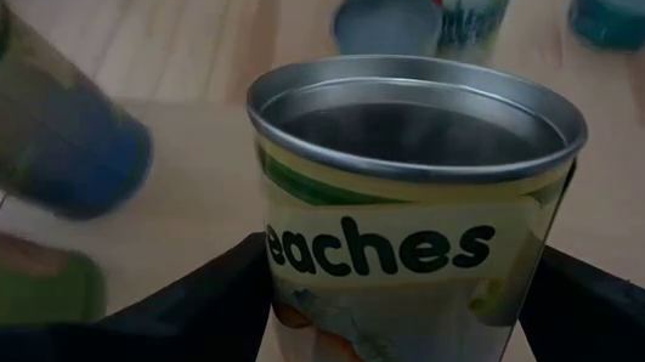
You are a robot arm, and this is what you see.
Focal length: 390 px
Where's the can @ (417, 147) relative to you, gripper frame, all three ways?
right by 0 inches, up by 1 inch, forward by 1 inch
